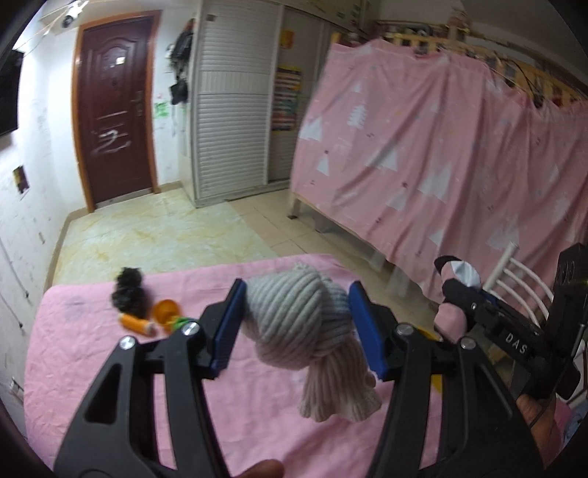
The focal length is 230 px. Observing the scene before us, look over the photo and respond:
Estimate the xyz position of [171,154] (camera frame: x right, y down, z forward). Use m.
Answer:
(-1.352, -0.832, 2.065)

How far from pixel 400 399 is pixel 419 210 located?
1.26m

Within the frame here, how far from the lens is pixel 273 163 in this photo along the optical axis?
7.577ft

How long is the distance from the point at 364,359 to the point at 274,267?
26.0cm

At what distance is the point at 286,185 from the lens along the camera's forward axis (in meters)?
2.50

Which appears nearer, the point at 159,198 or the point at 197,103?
the point at 197,103

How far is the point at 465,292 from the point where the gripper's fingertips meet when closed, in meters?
0.15

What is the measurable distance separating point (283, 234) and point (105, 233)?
161.0cm

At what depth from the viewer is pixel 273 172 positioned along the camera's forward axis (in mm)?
2364

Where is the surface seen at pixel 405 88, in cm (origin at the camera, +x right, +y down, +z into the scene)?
(64.0, -84.8, 102.3)

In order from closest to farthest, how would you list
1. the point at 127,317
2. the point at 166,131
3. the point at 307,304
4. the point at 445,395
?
the point at 445,395, the point at 307,304, the point at 127,317, the point at 166,131

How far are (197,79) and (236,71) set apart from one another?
34.2 centimetres

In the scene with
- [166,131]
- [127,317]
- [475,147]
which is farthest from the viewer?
[166,131]

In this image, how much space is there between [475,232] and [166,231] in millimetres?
2118

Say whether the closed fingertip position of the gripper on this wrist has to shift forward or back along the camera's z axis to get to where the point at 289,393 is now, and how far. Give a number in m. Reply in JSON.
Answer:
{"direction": "forward", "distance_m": 0.071}

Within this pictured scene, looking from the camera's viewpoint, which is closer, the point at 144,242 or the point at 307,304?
the point at 307,304

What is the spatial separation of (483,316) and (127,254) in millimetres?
1860

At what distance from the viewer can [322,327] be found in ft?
0.37

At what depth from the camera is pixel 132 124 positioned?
1625 millimetres

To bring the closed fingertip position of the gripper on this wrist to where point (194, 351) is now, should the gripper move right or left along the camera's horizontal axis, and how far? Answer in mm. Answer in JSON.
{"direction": "left", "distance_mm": 36}

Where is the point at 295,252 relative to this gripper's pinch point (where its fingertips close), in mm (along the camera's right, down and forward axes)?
(-11, 110, 1480)

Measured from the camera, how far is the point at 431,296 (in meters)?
1.07

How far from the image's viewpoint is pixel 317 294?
0.371ft

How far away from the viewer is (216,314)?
85 millimetres

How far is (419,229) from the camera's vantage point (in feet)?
3.66

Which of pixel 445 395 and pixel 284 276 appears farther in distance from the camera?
pixel 284 276

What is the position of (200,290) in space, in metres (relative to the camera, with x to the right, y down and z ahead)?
(-0.143, 0.085, 0.304)
